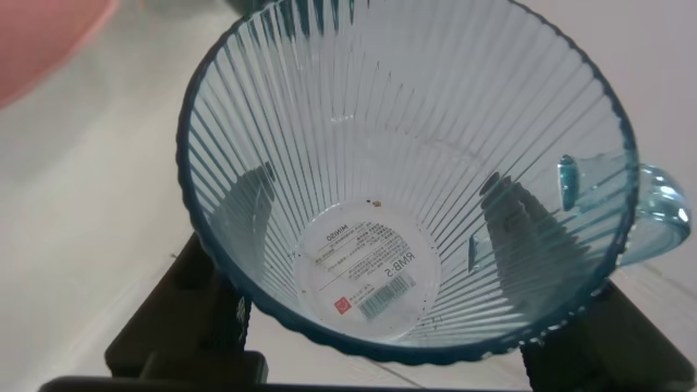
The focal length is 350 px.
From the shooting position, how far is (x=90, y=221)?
33.9cm

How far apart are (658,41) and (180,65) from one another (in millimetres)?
507

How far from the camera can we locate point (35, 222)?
0.261m

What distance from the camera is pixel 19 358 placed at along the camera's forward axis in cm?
36.4

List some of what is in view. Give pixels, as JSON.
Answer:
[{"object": "cup", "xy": [404, 163]}]

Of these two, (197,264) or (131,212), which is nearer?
(197,264)

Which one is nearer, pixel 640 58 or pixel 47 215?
pixel 47 215

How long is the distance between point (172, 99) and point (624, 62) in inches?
19.41

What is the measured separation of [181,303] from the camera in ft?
0.242

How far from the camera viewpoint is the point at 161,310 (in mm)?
72

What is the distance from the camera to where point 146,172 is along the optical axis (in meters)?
0.395

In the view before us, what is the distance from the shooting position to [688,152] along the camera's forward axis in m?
0.398

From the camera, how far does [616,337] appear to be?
70 mm

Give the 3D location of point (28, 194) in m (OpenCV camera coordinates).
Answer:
(-0.215, -0.004, 0.237)

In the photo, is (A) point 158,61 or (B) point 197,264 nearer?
(B) point 197,264

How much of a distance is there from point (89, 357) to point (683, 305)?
0.864 m

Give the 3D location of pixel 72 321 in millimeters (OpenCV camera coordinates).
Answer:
(-345, 154, 441)

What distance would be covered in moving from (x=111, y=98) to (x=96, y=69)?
34mm
